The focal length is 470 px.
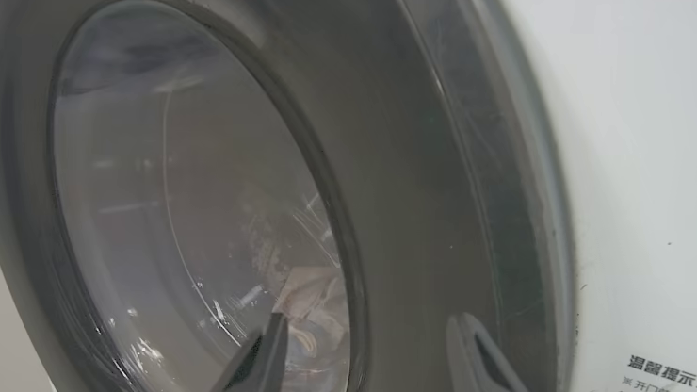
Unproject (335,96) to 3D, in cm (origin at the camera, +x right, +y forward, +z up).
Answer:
(-0.4, 15.2, 3.1)

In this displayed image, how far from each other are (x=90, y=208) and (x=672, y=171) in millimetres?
363

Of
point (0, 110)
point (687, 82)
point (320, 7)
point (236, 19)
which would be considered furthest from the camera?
point (0, 110)

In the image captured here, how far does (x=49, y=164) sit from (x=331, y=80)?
0.284 metres

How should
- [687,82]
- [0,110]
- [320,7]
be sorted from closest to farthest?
[687,82] < [320,7] < [0,110]

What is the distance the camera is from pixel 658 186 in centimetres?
13.0

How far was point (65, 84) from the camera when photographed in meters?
0.299

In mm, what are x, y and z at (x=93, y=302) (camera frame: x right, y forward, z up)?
(-205, 361, -85)

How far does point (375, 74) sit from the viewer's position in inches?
5.46

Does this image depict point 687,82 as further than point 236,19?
No

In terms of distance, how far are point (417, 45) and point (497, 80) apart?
0.075ft

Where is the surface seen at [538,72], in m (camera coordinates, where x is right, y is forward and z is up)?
(0.057, 0.143, 0.037)

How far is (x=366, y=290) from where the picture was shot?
0.542ft

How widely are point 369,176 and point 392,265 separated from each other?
0.100ft

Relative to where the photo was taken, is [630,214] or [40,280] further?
[40,280]

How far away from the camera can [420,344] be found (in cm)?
15.2

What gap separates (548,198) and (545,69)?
4.0cm

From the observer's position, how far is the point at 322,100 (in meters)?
0.157

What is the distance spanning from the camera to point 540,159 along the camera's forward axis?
5.39 inches

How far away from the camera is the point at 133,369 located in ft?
1.157

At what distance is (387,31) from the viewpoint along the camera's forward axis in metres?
0.131

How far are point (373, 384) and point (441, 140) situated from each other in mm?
101

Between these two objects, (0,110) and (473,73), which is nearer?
(473,73)
